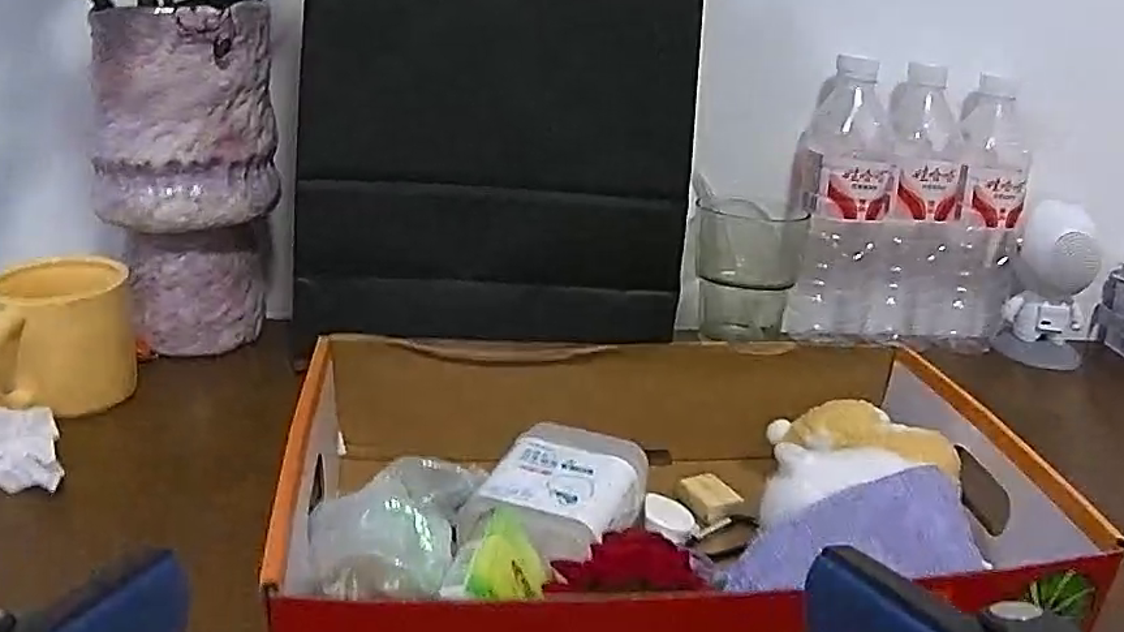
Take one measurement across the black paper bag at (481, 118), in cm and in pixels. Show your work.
Real size ≈ 24.6 cm
Opposite edges: (299, 109), (693, 129)
Size in pixels = √((693 - 299)² + (129 - 109)²) = 395 px
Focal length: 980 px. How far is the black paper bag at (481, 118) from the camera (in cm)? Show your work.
Depth = focal length × real size / size in pixels = 980 × 24.6 / 395 = 61.0 cm
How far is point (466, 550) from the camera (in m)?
0.354
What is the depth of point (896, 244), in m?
0.696
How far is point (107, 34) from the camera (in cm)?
56.4
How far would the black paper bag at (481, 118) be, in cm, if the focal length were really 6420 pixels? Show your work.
Depth = focal length × real size / size in pixels = 6420 × 24.6 / 395 = 399.8 cm
